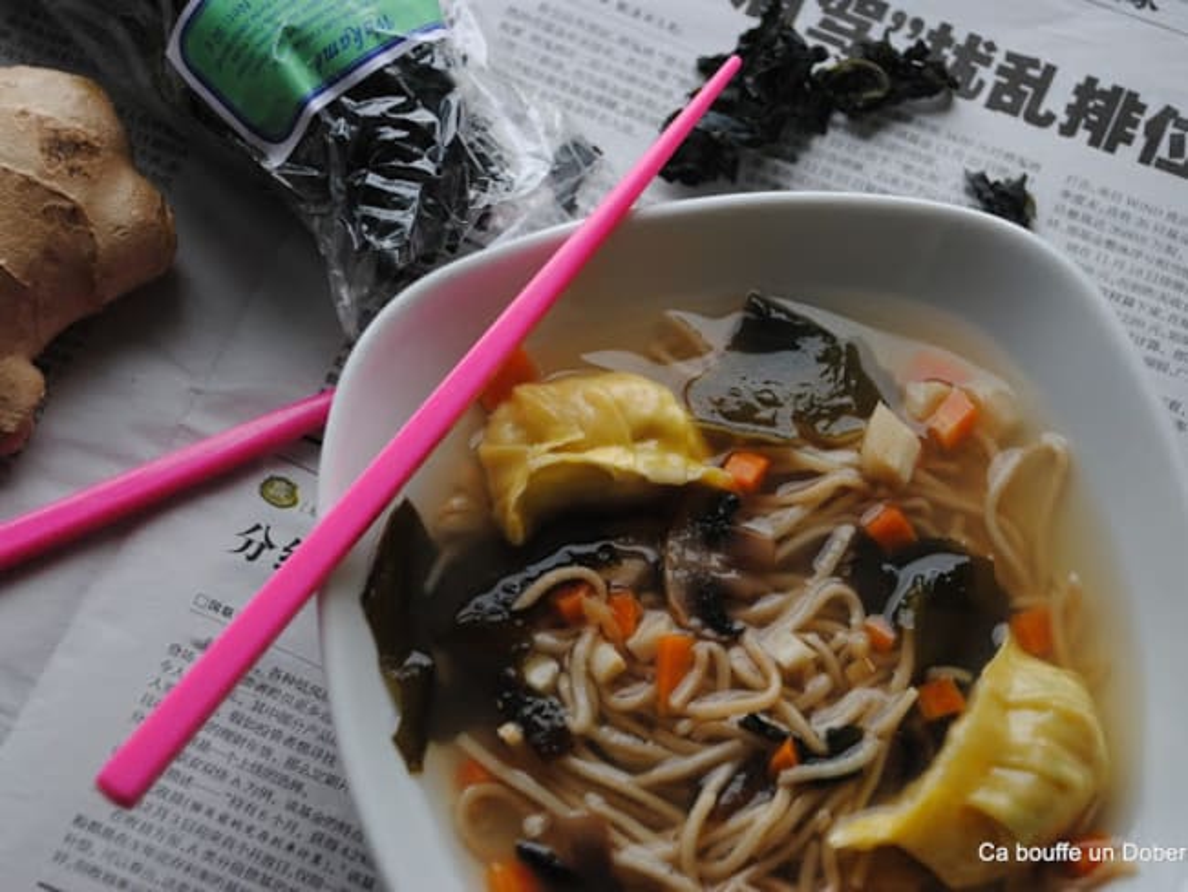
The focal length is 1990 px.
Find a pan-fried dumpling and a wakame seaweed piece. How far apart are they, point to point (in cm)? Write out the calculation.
Pan-fried dumpling: pixel (587, 446), depth ~ 43.3 cm
Wakame seaweed piece: pixel (401, 626), depth ~ 42.0 cm
Offset in the image plane ~ 5.5 cm
Depth offset = 43.3 - 42.0 = 1.3 cm
Distance = sqrt(offset in the image plane**2 + depth offset**2) = sqrt(5.5**2 + 1.3**2) = 5.7 cm
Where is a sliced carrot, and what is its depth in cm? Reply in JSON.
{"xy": [671, 666], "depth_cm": 43.1}
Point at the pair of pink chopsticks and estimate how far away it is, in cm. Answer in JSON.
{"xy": [357, 501], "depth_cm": 40.3}
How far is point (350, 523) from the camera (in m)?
0.401
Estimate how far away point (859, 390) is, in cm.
45.3
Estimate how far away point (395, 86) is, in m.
0.456
